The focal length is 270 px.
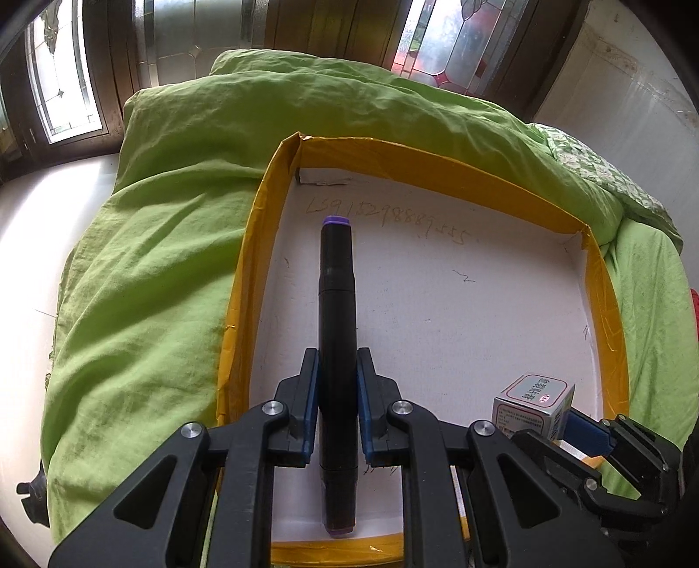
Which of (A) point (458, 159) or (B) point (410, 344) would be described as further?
(A) point (458, 159)

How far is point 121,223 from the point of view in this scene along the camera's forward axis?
5.62 inches

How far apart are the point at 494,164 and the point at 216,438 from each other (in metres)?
0.28

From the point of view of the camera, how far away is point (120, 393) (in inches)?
3.72

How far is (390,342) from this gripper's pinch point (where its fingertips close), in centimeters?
3.5

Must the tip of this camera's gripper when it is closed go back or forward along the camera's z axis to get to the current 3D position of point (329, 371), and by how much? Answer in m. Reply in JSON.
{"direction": "back", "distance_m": 0.029}

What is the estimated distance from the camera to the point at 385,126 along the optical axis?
19.0cm

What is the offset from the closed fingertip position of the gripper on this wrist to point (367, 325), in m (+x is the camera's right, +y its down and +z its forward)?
(0.018, -0.013, 0.019)

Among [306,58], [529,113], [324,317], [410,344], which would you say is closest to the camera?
[324,317]

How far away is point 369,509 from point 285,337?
0.10m

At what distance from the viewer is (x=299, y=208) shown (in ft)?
0.57

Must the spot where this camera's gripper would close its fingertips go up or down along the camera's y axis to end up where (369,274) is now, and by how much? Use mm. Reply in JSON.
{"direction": "up", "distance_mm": 42}

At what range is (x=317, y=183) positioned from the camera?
0.18 m

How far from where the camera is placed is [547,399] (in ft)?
0.29

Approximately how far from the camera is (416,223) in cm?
18.7

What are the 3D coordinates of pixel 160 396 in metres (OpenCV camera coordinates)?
(-0.084, 0.052, 0.100)

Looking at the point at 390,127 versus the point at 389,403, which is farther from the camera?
the point at 390,127

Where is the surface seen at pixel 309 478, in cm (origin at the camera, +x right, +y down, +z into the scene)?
(-1.3, 9.1, 10.4)

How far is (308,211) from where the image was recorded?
6.85 inches

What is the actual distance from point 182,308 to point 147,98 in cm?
18.6

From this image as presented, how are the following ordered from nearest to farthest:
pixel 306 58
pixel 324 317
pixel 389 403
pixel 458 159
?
pixel 389 403 < pixel 324 317 < pixel 458 159 < pixel 306 58

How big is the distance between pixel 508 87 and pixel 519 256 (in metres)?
0.93

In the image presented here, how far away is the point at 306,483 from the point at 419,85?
0.47 meters

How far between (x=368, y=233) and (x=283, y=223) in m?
0.06

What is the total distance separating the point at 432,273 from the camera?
0.17 m

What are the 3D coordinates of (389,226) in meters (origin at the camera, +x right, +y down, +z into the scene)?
(0.037, -0.042, 0.181)

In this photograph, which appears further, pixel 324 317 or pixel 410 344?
pixel 410 344
